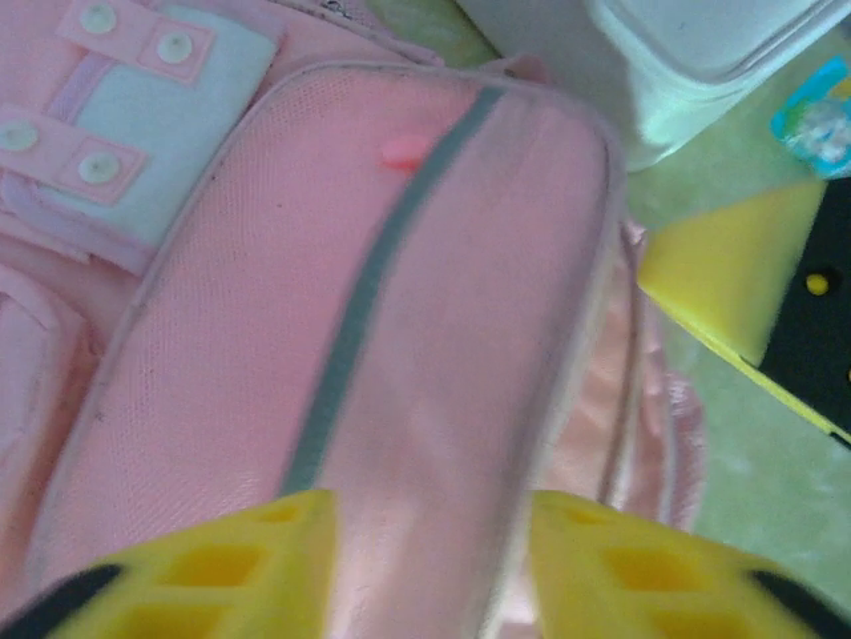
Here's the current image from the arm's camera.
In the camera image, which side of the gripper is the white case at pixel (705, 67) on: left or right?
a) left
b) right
b)
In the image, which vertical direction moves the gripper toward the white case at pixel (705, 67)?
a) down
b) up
b)
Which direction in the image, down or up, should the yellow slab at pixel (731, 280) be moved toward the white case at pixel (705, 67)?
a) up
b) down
a)
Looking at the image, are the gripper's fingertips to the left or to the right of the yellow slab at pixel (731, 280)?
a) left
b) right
a)
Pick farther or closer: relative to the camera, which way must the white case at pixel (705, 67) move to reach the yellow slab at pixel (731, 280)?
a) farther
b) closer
b)
